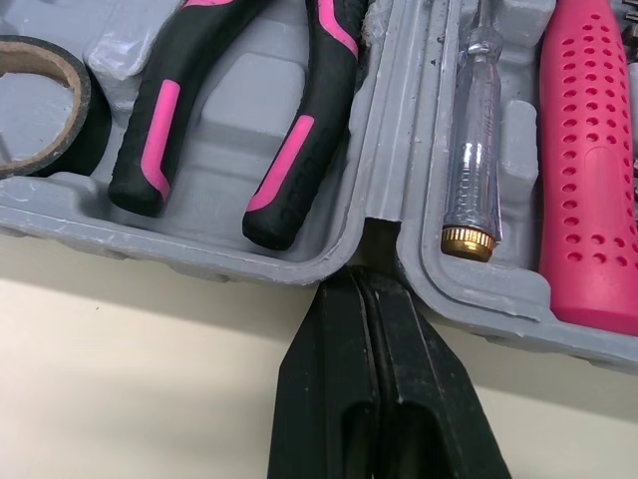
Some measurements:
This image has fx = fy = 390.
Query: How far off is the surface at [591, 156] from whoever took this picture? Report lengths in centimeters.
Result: The distance from the camera to the surface at [591, 156] is 9.5 cm.
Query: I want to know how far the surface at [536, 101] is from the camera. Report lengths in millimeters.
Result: The camera is separated from the surface at [536, 101] by 116 mm.
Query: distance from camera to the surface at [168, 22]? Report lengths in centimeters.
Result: The surface at [168, 22] is at a depth of 10.1 cm.
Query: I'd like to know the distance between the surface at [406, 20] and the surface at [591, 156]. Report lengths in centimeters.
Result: From the surface at [406, 20] to the surface at [591, 156] it is 5.8 cm.
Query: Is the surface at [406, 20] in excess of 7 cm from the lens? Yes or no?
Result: yes
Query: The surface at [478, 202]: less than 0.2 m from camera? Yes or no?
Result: yes
